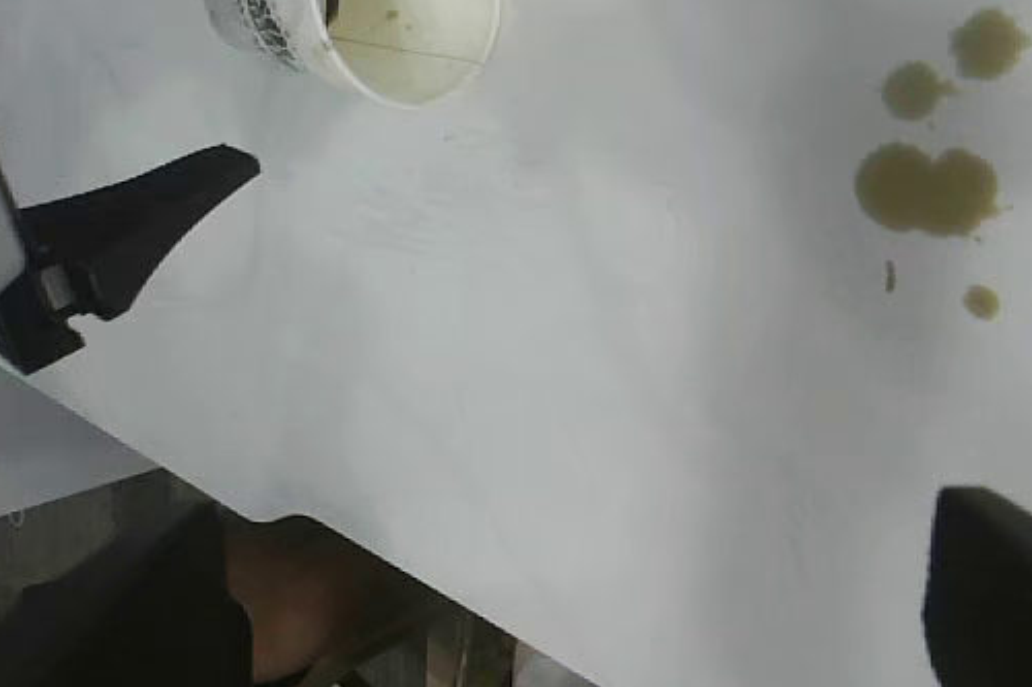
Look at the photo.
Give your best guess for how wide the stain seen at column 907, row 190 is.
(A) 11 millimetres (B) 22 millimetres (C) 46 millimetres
B
